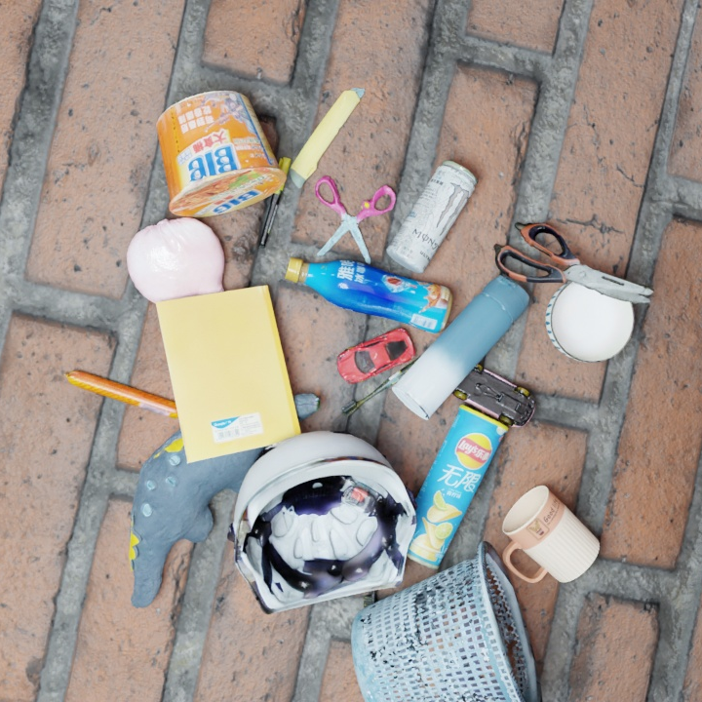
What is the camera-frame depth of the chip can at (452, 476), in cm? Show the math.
Opposite edges: (485, 414), (414, 561)
True span parallel to the image plane ≈ 21.7 cm
Apparent span = √((485 - 414)² + (561 - 414)²) = 163 px
Focal length ≈ 890 px
Distance = focal length · true span / apparent span = 890 · 21.7 / 163 = 118.5 cm
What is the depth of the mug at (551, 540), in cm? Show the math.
Opposite edges: (510, 508), (578, 577)
True span parallel to the image plane ≈ 13.1 cm
Apparent span = √((578 - 510)² + (577 - 508)²) = 97 px
Distance = focal length · true span / apparent span = 890 · 13.1 / 97 = 120.2 cm
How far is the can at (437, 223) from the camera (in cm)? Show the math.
Opposite edges: (462, 166), (401, 265)
True span parallel to the image plane ≈ 15.6 cm
Apparent span = √((462 - 401)² + (265 - 166)²) = 116 px
Distance = focal length · true span / apparent span = 890 · 15.6 / 116 = 119.7 cm
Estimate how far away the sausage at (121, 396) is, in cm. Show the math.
Opposite edges: (65, 374), (176, 410)
True span parallel to the image plane ≈ 15.2 cm
Apparent span = √((176 - 65)² + (410 - 374)²) = 117 px
Distance = focal length · true span / apparent span = 890 · 15.2 / 117 = 115.6 cm
